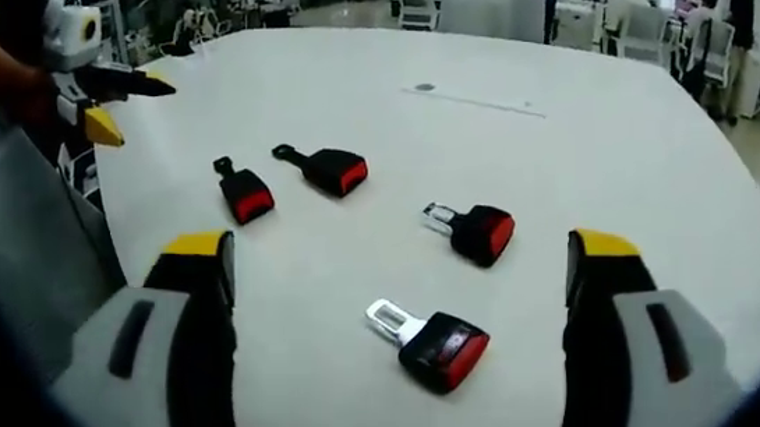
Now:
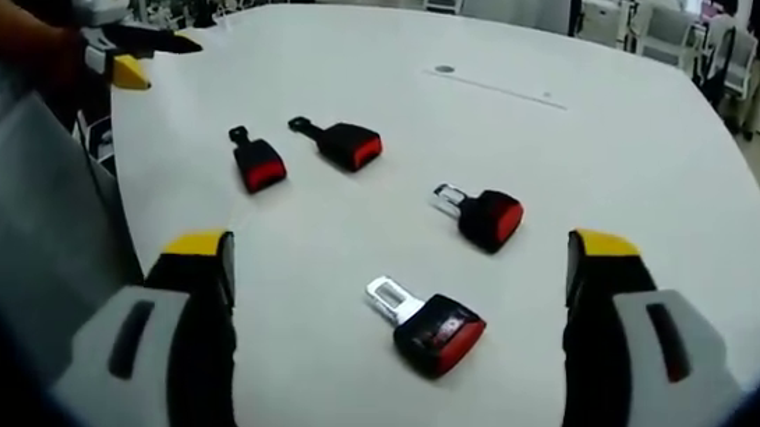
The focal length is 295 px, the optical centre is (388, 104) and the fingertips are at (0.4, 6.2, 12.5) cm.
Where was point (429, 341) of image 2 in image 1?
[434, 359]
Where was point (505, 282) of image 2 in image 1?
[501, 294]
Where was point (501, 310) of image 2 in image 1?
[500, 321]
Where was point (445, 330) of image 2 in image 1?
[450, 346]
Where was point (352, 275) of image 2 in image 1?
[349, 301]
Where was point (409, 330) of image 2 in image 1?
[413, 349]
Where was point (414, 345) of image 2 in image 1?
[420, 364]
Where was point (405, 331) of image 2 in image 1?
[409, 351]
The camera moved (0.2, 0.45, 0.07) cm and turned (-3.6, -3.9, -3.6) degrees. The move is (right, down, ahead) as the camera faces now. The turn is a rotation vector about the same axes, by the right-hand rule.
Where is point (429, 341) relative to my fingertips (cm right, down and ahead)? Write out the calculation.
In image 1: (434, 359)
Lens distortion: too large to triangulate
Depth ≈ 13.4 cm
Right of the camera ≈ 2.5 cm
Down from the camera ≈ 14.3 cm
From the fingertips = (right, down, depth) - fingertips = (2.5, 14.3, 13.4) - (0.4, 6.2, 12.5) = (2.1, 8.1, 0.9) cm
Between the fingers? no
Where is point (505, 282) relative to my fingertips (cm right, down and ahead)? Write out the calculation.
In image 1: (501, 294)
Lens distortion: too large to triangulate
Depth ≈ 19.1 cm
Right of the camera ≈ 9.4 cm
Down from the camera ≈ 14.3 cm
From the fingertips = (right, down, depth) - fingertips = (9.4, 14.3, 19.1) - (0.4, 6.2, 12.5) = (9.0, 8.1, 6.6) cm
Between the fingers? no
